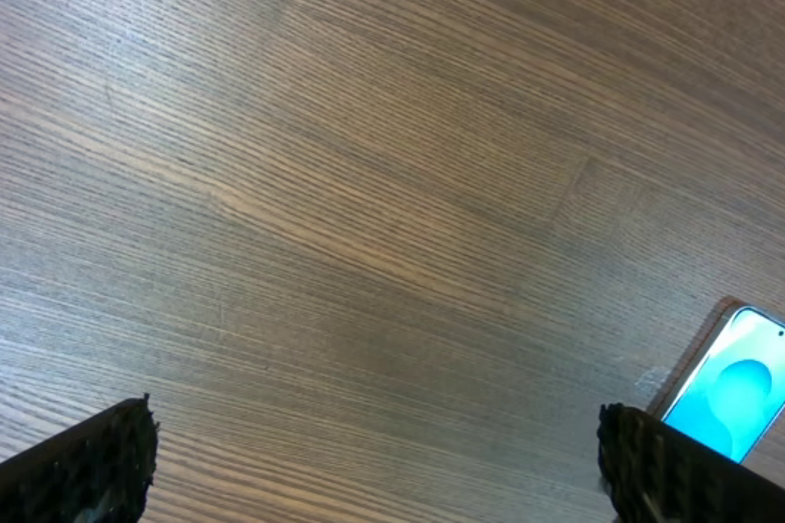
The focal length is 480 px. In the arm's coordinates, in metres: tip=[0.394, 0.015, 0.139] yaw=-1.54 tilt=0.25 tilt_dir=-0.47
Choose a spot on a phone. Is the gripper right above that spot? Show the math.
Phone: pixel (757, 361)
Where the gripper would land: (347, 255)
Gap right in the picture ≈ 0.243 m
Gap up in the picture ≈ -0.068 m
Picture right, in the arm's axes = (cos(yaw), sin(yaw)) = (cos(-1.54), sin(-1.54)) = (0.031, -1.000)
Picture up, in the arm's axes = (-sin(yaw), cos(yaw)) = (1.000, 0.031)
Move = gap right × picture right + gap up × picture up = 0.243 × (0.031, -1.000) + (-0.068) × (1.000, 0.031) = (-0.060, -0.245) m
Goal = tip + move = (0.394, 0.015) + (-0.060, -0.245) = (0.334, -0.230) m
Distance to move = √((-0.060)² + (-0.245)²) = 0.252 m
Lined up (within 0.02 m)? 0.252 ≥ 0.02, so no
